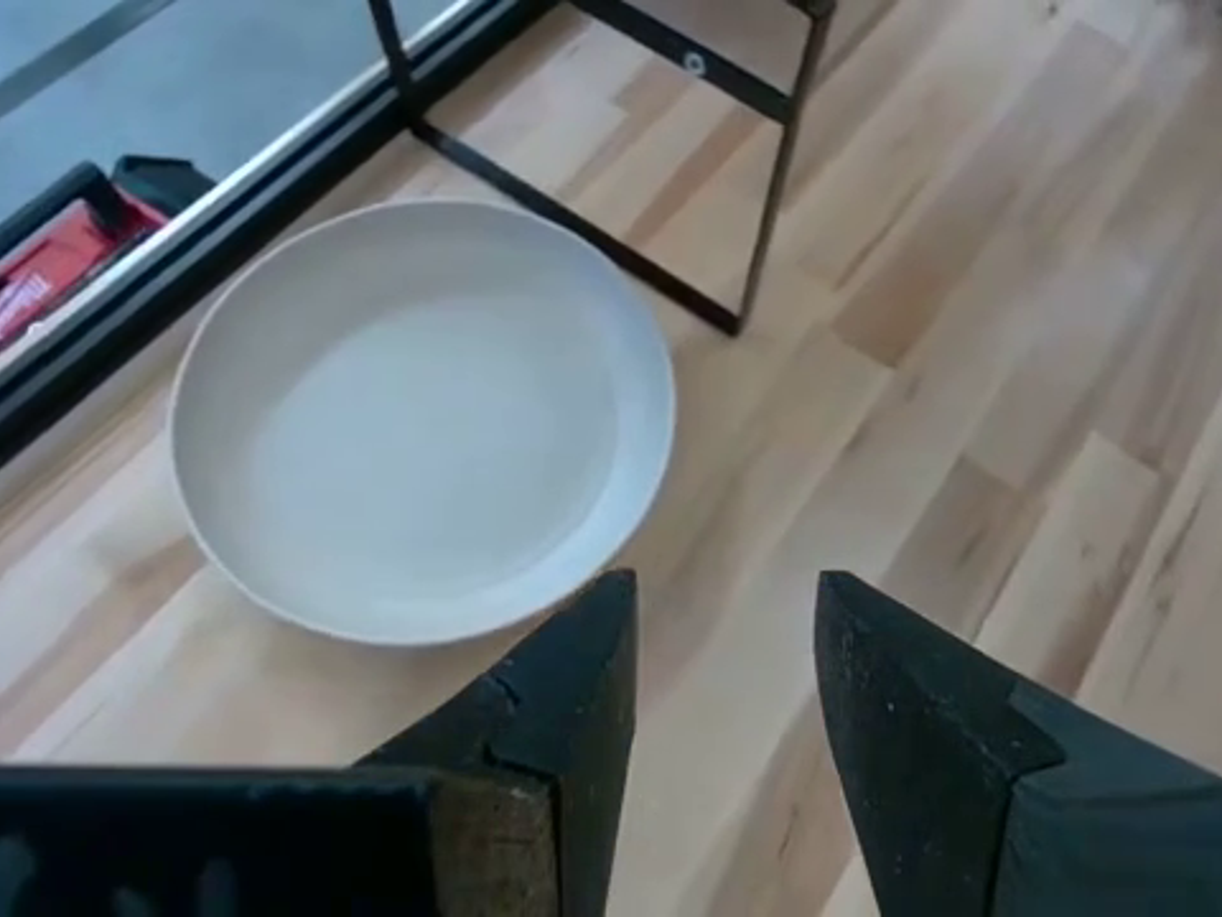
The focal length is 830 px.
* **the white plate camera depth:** 36 centimeters
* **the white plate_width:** 20 centimeters
